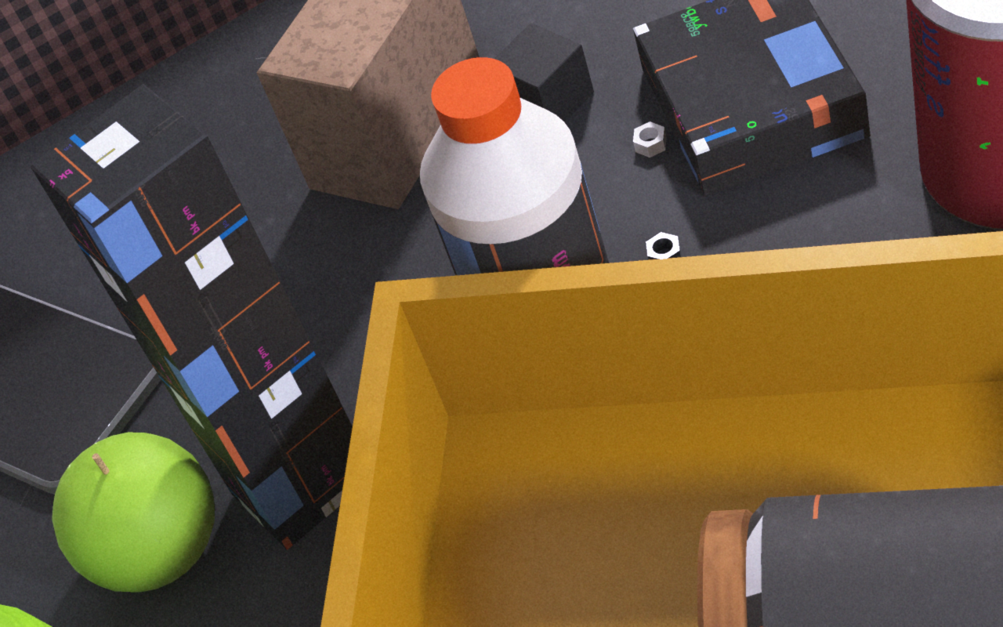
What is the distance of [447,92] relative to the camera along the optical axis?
26.19 inches

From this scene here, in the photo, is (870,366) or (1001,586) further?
(870,366)

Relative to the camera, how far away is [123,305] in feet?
2.062

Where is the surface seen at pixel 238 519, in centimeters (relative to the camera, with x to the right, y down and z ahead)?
(-10.2, 8.0, 72.8)

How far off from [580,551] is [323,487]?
0.333 feet

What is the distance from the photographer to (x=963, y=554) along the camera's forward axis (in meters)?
0.551

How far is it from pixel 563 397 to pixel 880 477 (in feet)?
0.404

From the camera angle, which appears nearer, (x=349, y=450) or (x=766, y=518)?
(x=766, y=518)

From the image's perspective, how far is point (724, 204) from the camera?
772 millimetres

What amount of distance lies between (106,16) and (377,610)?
0.461 metres

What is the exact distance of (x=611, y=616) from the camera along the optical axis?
0.661 metres

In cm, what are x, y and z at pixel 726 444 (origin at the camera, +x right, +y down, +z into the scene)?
(8.3, 4.9, 69.5)

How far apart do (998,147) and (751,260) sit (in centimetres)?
11.2

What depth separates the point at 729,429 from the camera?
0.699 meters

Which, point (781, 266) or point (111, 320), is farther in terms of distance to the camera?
point (111, 320)

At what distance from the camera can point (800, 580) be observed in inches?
21.96

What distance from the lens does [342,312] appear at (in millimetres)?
783
